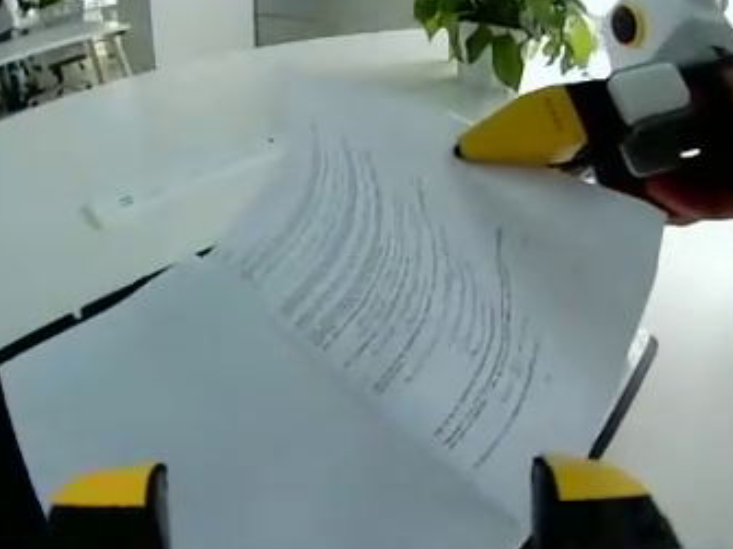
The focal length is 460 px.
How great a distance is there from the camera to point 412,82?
81.7 cm

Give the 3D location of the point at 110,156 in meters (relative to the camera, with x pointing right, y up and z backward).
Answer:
(-0.330, 0.151, -0.518)

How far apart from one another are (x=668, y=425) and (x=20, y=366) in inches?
17.20

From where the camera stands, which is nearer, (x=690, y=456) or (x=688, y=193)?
(x=688, y=193)

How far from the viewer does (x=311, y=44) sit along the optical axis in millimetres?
1095

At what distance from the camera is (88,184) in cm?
45.6

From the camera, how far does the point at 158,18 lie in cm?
219.8

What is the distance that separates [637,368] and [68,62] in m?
4.256

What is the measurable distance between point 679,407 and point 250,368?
28.5 cm

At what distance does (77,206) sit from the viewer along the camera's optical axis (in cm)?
41.9

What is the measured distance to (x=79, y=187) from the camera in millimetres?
451

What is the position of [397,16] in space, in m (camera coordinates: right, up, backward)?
(0.206, 1.621, -2.584)

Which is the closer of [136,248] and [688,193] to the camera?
[688,193]

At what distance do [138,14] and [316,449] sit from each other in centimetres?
291.3

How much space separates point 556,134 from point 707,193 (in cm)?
8.9

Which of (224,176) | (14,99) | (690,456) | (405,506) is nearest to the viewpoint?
(405,506)

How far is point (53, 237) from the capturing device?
0.373 metres

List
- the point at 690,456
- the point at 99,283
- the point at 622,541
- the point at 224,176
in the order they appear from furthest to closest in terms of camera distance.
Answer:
1. the point at 224,176
2. the point at 99,283
3. the point at 690,456
4. the point at 622,541

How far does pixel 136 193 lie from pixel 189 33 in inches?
100.43

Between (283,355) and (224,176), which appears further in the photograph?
(224,176)

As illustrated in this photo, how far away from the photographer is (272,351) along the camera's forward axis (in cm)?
27.5

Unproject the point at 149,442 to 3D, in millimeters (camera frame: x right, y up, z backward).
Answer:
(-118, -94, -222)

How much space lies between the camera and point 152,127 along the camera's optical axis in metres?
0.597
